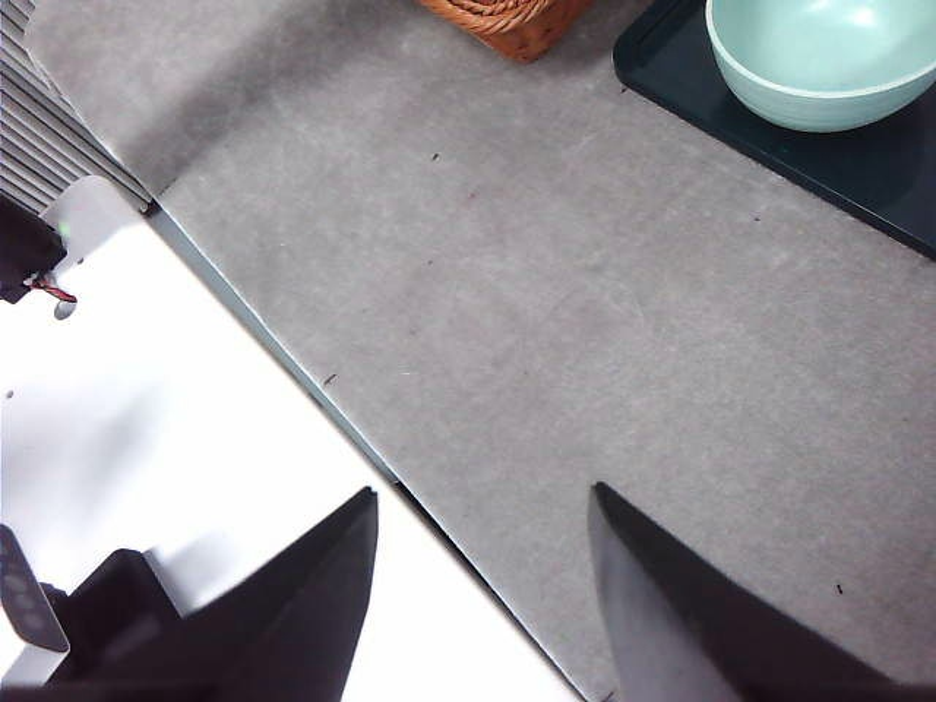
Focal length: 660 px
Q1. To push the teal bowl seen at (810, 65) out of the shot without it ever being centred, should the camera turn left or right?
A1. left

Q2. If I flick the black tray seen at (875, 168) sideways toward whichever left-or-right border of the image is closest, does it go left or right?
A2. right

